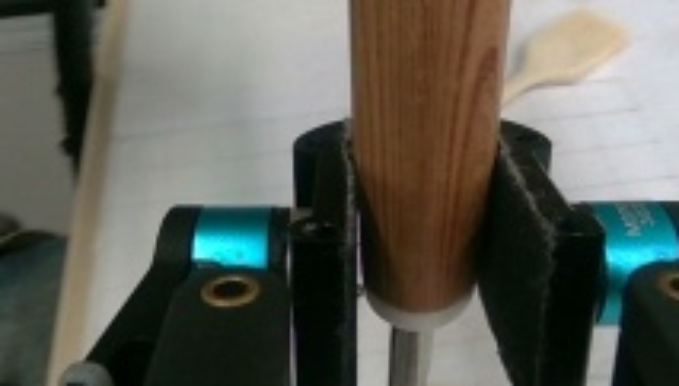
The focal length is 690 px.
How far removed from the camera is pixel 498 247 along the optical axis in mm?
93

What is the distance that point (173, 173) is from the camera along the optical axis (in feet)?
0.999

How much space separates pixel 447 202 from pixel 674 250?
1.07 inches

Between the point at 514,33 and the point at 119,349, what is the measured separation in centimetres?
31.2

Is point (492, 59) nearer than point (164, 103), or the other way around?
point (492, 59)

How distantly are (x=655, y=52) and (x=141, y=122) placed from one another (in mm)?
249

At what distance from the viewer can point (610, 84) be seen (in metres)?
0.321

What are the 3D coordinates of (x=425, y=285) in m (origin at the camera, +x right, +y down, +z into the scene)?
(0.012, 0.013, 0.096)

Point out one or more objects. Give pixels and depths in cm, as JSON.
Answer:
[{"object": "pale wooden spoon", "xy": [565, 52], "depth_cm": 32.9}]

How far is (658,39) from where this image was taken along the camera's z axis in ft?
1.105

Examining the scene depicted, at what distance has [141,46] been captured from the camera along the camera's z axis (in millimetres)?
359

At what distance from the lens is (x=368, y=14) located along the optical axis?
8.0 centimetres

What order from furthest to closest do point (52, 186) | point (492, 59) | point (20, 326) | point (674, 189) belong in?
point (52, 186)
point (20, 326)
point (674, 189)
point (492, 59)

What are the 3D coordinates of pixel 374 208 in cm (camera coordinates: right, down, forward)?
(0.5, 0.2, 9.4)

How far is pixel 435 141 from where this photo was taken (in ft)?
0.277

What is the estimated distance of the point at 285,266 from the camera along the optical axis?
83 mm

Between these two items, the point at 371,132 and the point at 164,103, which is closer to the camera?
the point at 371,132

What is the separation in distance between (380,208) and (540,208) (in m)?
0.022
